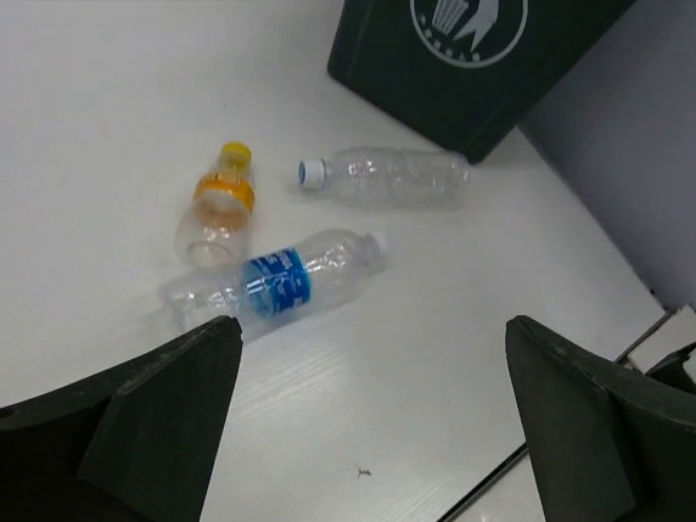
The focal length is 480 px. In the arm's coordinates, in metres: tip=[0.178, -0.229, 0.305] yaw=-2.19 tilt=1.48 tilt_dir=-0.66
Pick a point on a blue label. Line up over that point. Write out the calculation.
Blue label: at (280, 285)
Where the gripper would land: (243, 481)
Error right in the image ≈ -0.002 m
Error up in the image ≈ 0.149 m
Image right, in the arm's axes = (cos(yaw), sin(yaw)) = (cos(-2.19), sin(-2.19)) = (-0.580, -0.814)
Image up, in the arm's axes = (-sin(yaw), cos(yaw)) = (0.814, -0.580)
Move = error right × image right + error up × image up = -0.002 × (-0.580, -0.814) + 0.149 × (0.814, -0.580) = (0.122, -0.085) m
Goal = tip + move = (0.178, -0.229) + (0.122, -0.085) = (0.300, -0.314) m
Length of the move = √(0.122² + (-0.085)²) = 0.149 m
Lined up before the move (within 0.02 m)? 0.149 ≥ 0.02, so no
